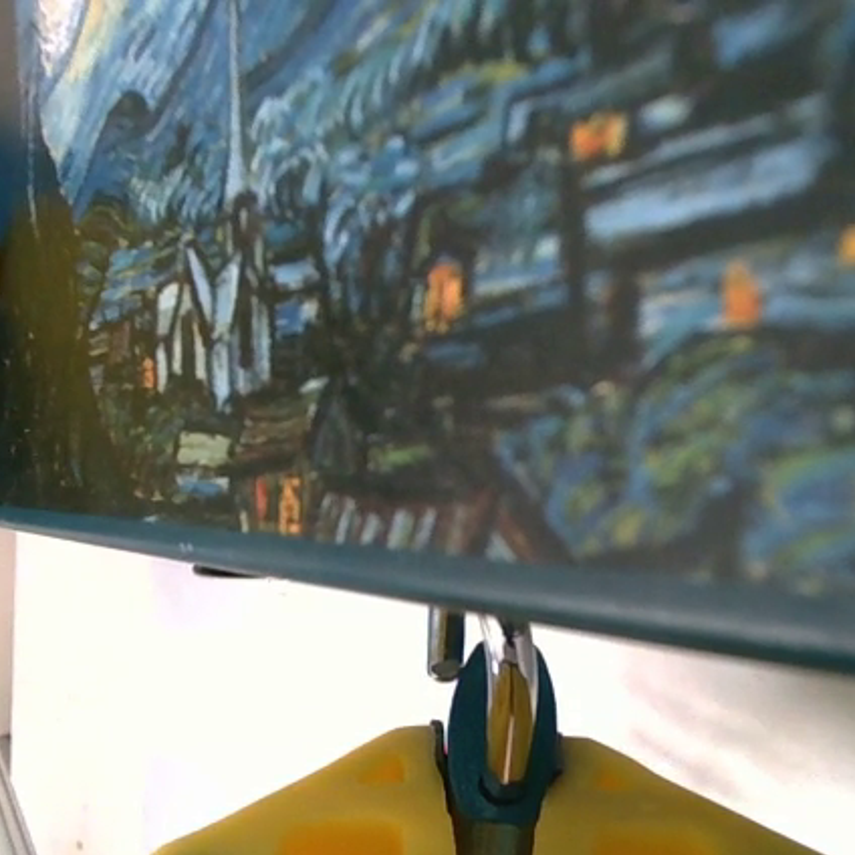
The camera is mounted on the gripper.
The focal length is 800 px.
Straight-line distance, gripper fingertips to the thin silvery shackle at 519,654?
1 inch.
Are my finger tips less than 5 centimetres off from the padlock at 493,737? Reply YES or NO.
YES.
